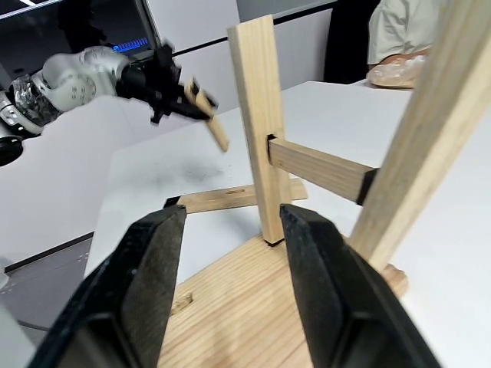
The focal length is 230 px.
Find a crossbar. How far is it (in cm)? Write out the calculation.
Position in the image: (319, 169)
Endpoints: (314, 183), (324, 152)
Apparent span = √((324 − 314)² + (183 − 152)²) = 33 px
True span ≈ 2.4 cm
Distance = focal length × true span / apparent span = 230 × 2.4 / 33 = 16.7 cm
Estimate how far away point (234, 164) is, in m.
0.474
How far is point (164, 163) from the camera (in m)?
0.576
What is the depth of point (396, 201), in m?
0.119
